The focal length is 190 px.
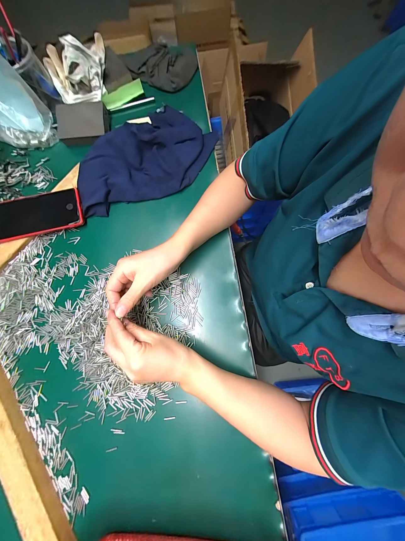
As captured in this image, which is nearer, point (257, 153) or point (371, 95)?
point (371, 95)

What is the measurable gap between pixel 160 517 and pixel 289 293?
36.7 cm

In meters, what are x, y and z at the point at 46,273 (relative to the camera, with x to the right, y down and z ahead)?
(-0.291, 0.006, 0.359)

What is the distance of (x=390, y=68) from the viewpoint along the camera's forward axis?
0.144 meters

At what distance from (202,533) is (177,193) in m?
0.531

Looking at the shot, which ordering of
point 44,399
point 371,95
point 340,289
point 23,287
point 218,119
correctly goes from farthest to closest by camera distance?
point 218,119 > point 23,287 > point 44,399 > point 340,289 > point 371,95

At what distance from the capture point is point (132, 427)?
0.300 m

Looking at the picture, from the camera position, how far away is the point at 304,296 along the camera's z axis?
0.751 ft

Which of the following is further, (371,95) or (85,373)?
(85,373)

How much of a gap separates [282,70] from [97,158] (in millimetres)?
680

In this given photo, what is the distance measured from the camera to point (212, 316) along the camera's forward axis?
33.6 cm

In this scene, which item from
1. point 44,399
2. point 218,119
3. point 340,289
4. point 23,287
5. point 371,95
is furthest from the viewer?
point 218,119

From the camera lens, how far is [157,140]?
0.379 m

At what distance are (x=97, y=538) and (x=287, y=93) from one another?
1036 millimetres

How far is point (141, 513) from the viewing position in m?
0.279

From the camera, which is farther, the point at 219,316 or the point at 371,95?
the point at 219,316

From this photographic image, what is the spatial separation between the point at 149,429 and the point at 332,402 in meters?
0.264

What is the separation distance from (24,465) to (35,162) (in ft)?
1.763

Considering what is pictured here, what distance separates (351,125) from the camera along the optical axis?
0.542 ft

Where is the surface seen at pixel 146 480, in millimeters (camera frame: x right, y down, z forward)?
(-83, 312, 287)

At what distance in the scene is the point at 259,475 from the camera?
28.0 cm

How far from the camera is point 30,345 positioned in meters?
0.334

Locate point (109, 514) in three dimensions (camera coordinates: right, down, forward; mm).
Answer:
(-136, 354, 280)
